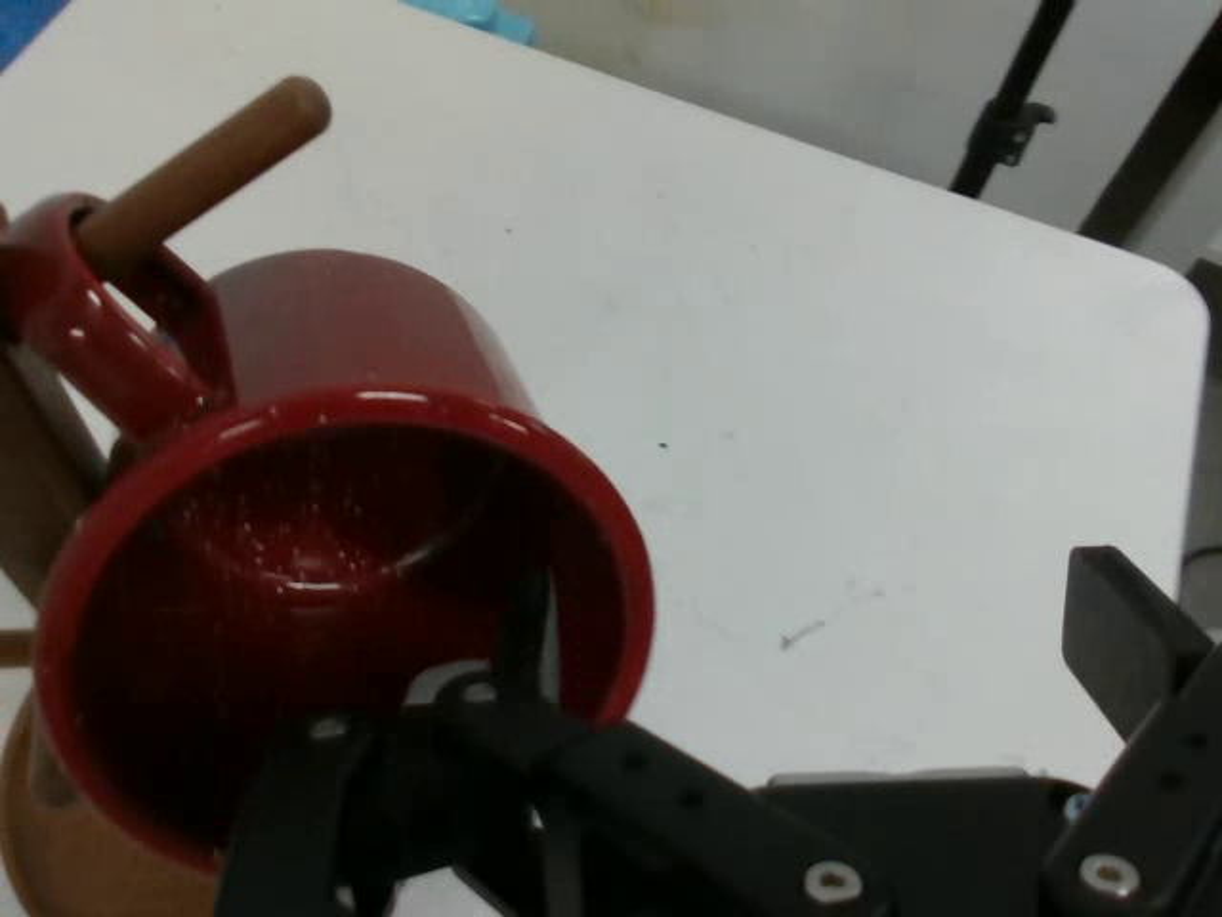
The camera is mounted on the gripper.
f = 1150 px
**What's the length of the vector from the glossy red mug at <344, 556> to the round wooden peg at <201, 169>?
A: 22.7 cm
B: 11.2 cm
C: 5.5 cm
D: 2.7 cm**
B: 11.2 cm

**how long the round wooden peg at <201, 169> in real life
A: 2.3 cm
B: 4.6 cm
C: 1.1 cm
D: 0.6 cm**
B: 4.6 cm

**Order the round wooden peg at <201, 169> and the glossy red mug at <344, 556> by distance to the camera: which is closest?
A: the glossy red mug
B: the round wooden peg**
B: the round wooden peg

